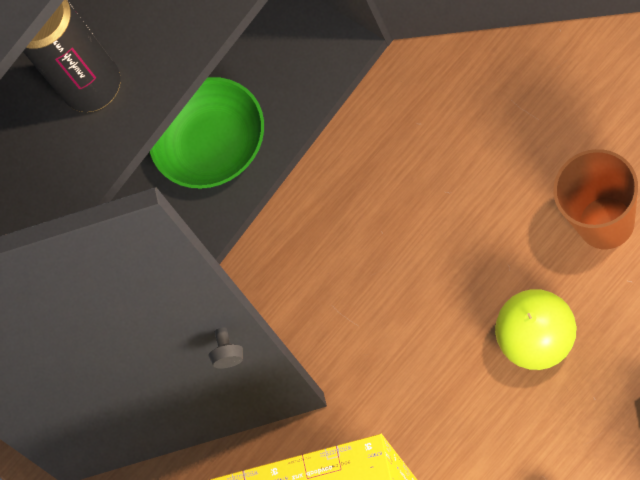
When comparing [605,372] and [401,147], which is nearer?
[605,372]

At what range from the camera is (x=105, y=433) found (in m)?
1.87

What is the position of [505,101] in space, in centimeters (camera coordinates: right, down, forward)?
(17.3, -12.9, 200.0)

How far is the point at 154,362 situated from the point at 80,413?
107 mm

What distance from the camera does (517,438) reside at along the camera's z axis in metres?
1.89

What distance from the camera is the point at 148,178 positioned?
2043 mm

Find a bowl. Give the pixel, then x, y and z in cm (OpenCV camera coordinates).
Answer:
[211, 136], at (-10.3, -9.8, 203.9)

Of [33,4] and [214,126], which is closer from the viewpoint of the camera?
[33,4]

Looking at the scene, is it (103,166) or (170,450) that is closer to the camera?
(103,166)

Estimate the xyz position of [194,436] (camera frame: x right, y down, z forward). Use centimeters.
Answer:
(-11.3, 17.6, 192.7)

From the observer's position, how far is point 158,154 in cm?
202.8

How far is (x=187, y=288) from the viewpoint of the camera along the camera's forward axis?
161.7 centimetres

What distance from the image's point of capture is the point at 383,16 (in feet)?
6.56

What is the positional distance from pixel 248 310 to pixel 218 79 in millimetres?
406

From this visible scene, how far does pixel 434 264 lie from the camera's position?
6.431 ft

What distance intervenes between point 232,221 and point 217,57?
252 millimetres

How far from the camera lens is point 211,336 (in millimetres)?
1716

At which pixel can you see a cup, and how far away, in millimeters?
[598,197], 1939 millimeters

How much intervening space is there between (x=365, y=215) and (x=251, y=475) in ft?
1.19
